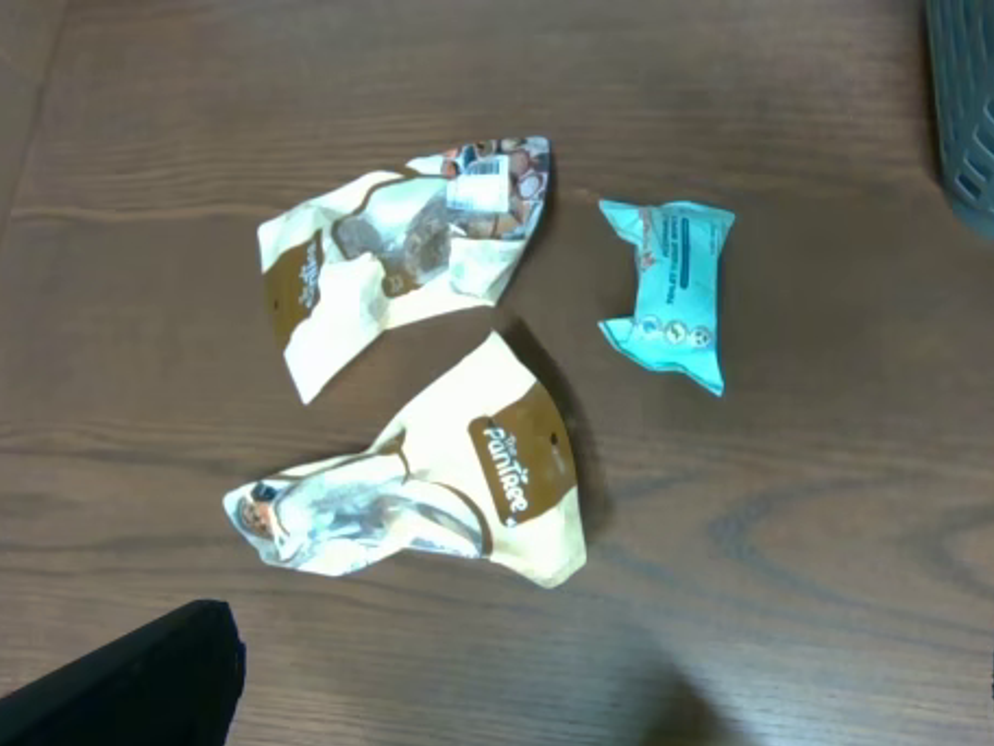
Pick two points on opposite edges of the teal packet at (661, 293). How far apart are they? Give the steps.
Real size ≈ 10.5 cm
Opposite edges: (657, 370), (667, 202)
Apparent size = √((667 − 657)² + (370 − 202)²) = 168 px
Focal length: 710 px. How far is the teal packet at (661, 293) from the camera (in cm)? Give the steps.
Distance = focal length × real size ÷ apparent size = 710 × 10.5 ÷ 168 = 44.4 cm
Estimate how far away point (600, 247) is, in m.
0.474
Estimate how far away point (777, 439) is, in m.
0.422
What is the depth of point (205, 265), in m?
0.532
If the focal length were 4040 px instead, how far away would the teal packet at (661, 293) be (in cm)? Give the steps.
Distance = focal length × real size ÷ apparent size = 4040 × 10.5 ÷ 168 = 252.5 cm
